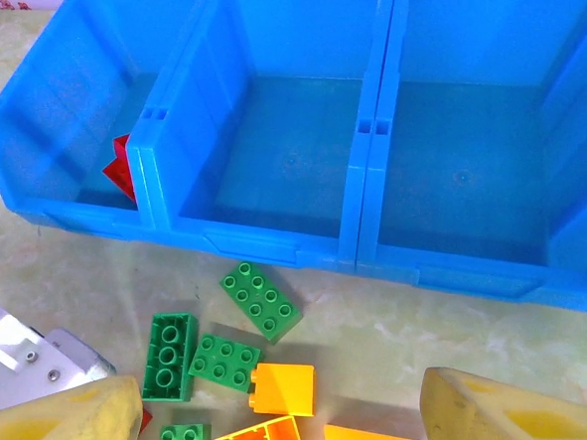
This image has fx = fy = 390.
In the wrist camera image, what side-to-side and up-down translation aligns the tool tip with the blue tray at (365, 130) in millimeters? Count right and up as positive.
=> 54, 33
Measured only along the gripper's pointing direction, how far away from the fingertips is the blue tray at (365, 130) in millimeters?
=> 174
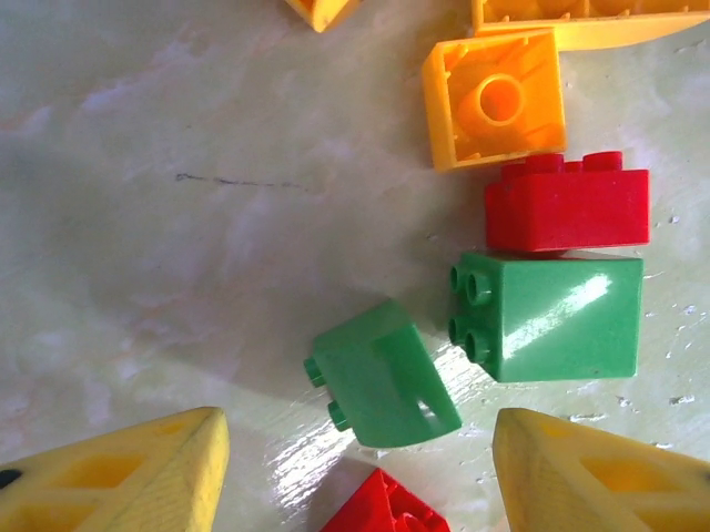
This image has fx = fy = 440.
In the wrist camera image, what side-to-side and up-down translation aligns the tool tip with the square green lego at (550, 315) in millimeters? Positive means right and up.
=> 48, 8
Measured only along the gripper's pointing direction, how far away from the fingertips is the red lego at (383, 508) in millimeters?
=> 8
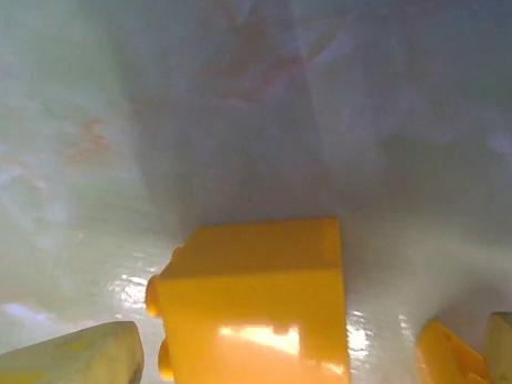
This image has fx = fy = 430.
In the wrist camera image, what side-to-side and up-down translation aligns the tool tip with the loose yellow brick at (252, 312) in millimeters? Positive means right and up.
=> -12, 9
